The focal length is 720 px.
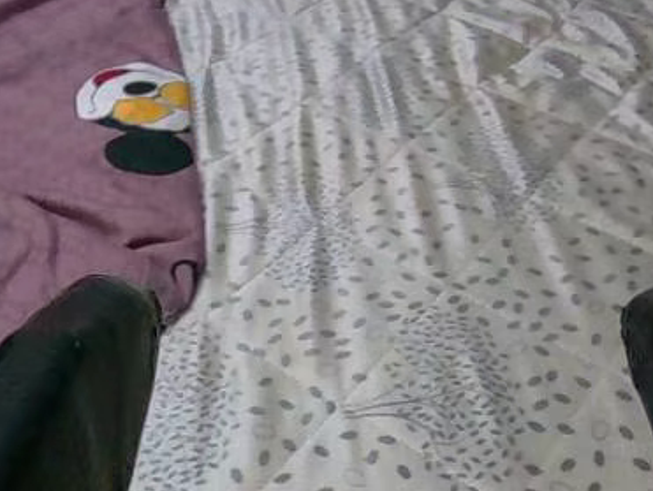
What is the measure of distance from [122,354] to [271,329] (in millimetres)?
307

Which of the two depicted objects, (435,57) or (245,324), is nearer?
(245,324)

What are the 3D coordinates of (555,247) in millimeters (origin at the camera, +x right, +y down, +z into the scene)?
(139, 1, 432)

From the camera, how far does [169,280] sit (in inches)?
15.44

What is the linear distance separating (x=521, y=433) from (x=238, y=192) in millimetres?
235

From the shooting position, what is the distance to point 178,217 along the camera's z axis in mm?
429

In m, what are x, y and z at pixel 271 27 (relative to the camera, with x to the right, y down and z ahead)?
(-0.047, -0.188, 0.623)

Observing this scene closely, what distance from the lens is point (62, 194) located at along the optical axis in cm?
42.5

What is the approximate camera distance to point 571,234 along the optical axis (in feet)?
1.441

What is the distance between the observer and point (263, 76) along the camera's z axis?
56.9 cm

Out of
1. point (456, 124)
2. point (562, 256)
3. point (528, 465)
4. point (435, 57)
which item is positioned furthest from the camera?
point (435, 57)

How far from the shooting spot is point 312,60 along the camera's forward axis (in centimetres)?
58.6

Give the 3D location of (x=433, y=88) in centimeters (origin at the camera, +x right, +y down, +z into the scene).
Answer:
(8.3, -12.1, 55.6)

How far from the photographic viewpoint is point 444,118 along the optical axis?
527 millimetres

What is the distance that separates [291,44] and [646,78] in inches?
11.32

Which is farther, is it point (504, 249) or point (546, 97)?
point (546, 97)

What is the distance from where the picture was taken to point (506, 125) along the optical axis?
0.521 metres

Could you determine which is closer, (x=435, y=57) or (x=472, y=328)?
(x=472, y=328)

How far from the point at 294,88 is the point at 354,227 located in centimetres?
16.2

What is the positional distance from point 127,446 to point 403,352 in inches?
11.73

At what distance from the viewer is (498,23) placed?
24.69 inches

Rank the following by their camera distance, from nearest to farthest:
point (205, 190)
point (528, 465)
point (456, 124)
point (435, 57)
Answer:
point (528, 465), point (205, 190), point (456, 124), point (435, 57)

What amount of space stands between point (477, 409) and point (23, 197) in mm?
276
